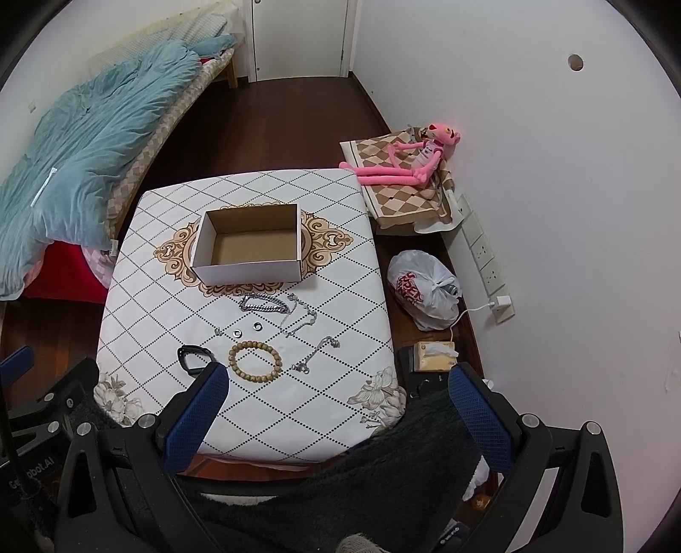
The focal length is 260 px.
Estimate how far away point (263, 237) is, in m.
0.490
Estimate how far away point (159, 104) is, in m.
0.651
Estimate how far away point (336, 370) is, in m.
0.397
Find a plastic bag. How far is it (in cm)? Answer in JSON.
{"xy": [425, 289], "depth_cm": 77.5}
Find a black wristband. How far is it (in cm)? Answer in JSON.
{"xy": [193, 357], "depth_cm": 38.1}
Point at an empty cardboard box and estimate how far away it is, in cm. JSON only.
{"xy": [249, 244], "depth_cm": 48.1}
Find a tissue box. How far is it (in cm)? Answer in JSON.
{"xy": [433, 355], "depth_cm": 77.7}
